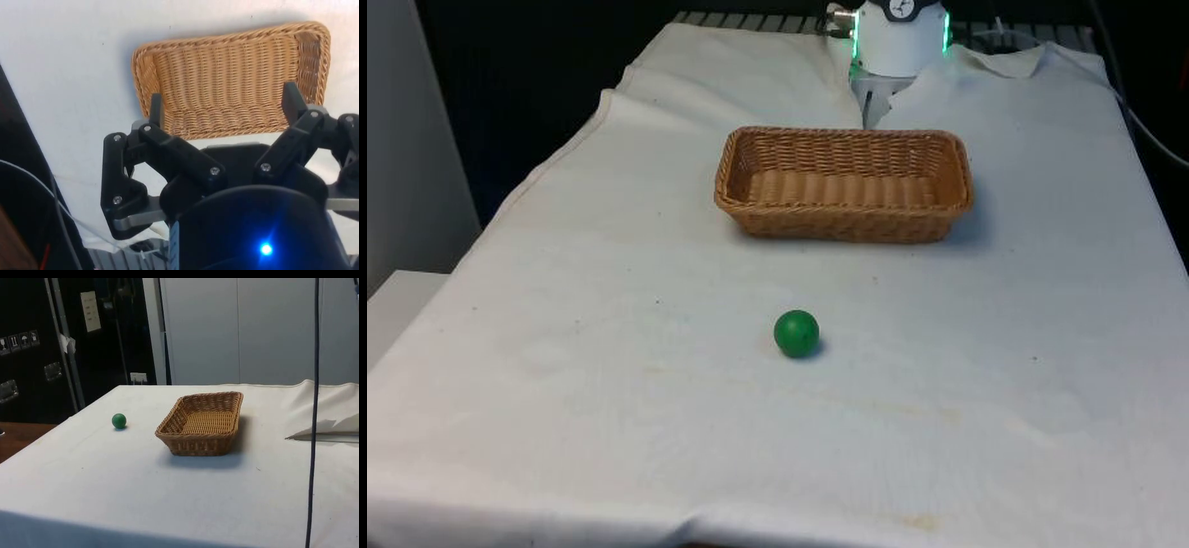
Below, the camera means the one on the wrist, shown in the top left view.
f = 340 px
(1) Okay, and how long is the wicker basket at [232, 79]?
Solution: 30.0 cm
